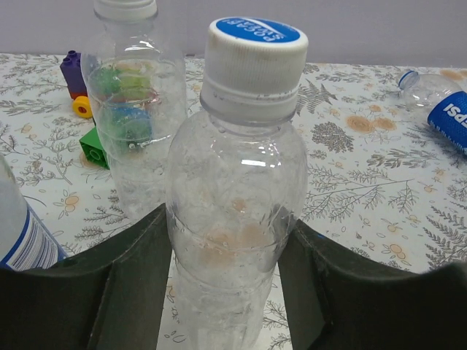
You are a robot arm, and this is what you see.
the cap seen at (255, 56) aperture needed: 27mm.
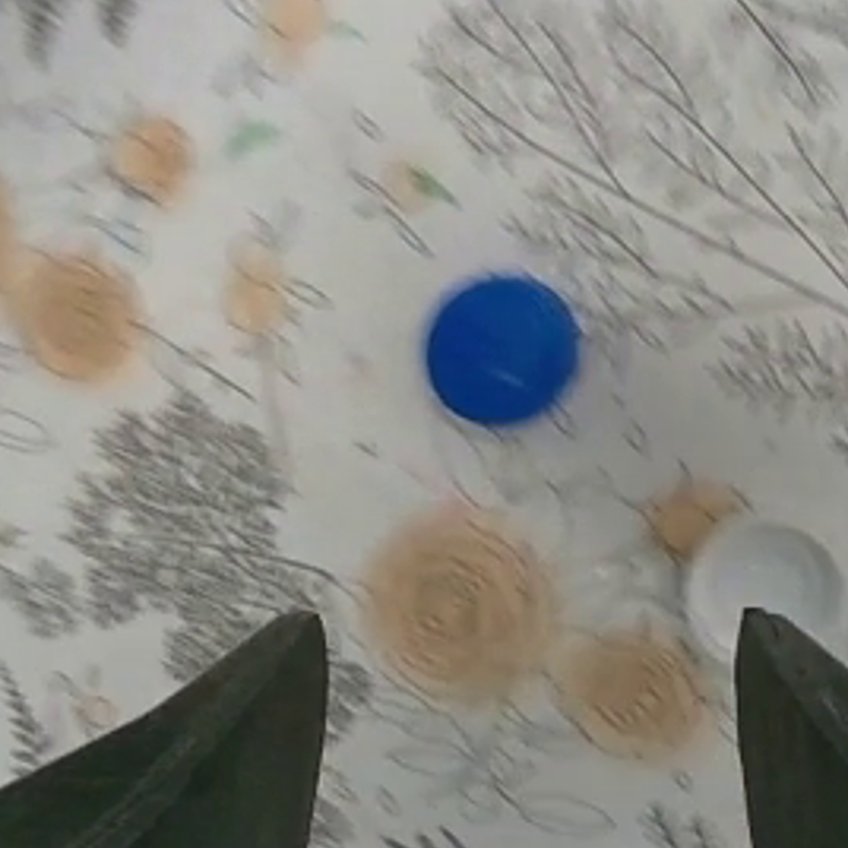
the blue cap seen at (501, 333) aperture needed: 30mm.
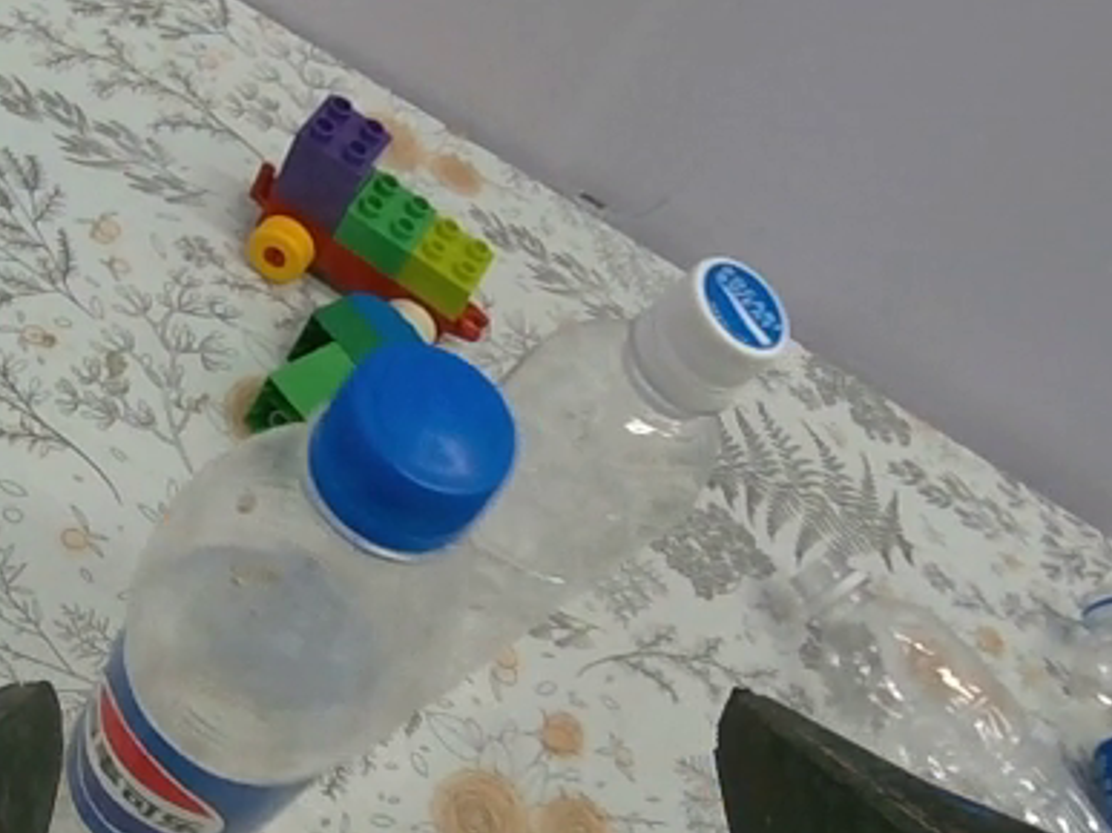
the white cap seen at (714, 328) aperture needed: 37mm.
